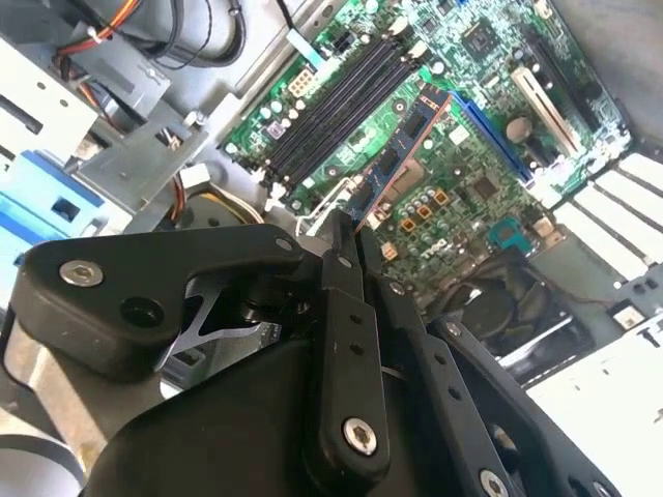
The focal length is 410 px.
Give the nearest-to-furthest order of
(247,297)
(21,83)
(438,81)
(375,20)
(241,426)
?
1. (241,426)
2. (247,297)
3. (21,83)
4. (375,20)
5. (438,81)

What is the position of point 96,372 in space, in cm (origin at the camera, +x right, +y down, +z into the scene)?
(-3.8, 2.0, 6.6)

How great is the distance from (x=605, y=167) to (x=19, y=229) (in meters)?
0.416

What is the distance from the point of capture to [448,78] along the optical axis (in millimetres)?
308

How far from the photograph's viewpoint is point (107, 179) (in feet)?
0.690

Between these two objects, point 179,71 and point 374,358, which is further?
point 179,71

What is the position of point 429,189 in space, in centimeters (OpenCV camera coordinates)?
(8.4, -4.9, 34.9)

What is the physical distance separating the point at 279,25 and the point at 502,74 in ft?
0.562

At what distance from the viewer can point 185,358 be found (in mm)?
263

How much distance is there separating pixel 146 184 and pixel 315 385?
0.647 ft

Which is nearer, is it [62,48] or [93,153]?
[93,153]

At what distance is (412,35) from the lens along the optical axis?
279 millimetres

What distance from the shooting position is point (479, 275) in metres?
0.331

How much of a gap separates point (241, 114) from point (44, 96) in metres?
0.168

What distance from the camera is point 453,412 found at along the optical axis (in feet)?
0.242

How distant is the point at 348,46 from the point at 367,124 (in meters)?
0.060

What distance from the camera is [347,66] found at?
300 mm

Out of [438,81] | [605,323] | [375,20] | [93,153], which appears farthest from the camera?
[438,81]

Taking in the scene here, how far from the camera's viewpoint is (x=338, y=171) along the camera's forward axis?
0.345m

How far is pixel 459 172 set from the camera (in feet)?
1.130

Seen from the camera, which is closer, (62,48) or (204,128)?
(62,48)

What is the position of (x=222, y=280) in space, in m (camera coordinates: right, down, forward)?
(-0.025, 0.007, 0.094)

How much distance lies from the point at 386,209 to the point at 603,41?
0.191m
